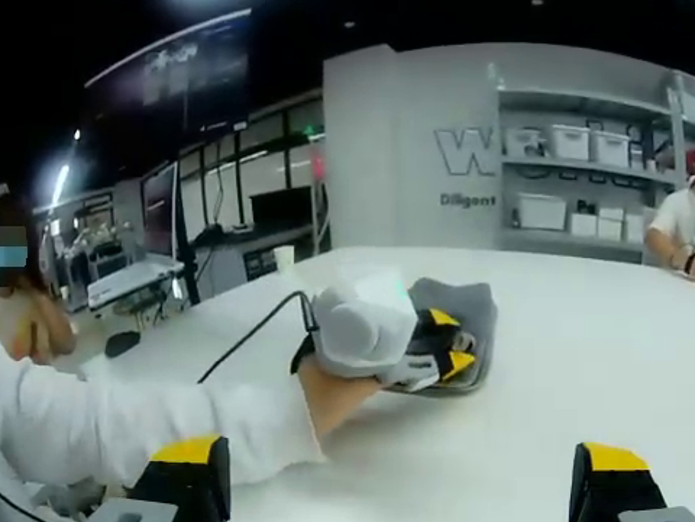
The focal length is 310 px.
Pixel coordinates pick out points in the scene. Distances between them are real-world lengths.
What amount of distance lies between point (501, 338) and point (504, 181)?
247.6 centimetres

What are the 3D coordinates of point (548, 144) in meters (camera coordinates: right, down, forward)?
(1.446, -0.948, 1.834)

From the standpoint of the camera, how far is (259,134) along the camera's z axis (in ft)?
13.14

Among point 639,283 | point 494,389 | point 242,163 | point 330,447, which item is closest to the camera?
point 330,447

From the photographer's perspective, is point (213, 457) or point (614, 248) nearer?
point (213, 457)

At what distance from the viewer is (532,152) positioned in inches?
72.42

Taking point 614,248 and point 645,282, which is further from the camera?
point 614,248

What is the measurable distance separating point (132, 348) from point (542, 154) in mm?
2475

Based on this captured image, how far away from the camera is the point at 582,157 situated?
1589mm

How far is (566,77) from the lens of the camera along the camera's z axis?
1928 millimetres

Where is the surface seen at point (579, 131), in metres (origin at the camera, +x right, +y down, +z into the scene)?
(1.535, -0.987, 1.539)

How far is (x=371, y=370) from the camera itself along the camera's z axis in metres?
0.23

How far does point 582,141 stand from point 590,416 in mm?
2152

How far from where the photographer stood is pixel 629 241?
1648mm

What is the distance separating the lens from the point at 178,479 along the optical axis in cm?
6.7

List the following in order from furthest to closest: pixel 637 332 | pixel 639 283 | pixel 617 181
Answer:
pixel 617 181, pixel 639 283, pixel 637 332

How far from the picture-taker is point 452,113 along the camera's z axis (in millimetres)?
2553

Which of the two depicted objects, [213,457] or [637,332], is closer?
[213,457]

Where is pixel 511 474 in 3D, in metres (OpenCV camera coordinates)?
(0.136, 0.180, 0.186)

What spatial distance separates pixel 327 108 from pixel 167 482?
10.854ft

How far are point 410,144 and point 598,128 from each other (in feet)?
6.01

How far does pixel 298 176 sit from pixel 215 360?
3.67 metres

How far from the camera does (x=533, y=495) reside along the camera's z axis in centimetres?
15.7
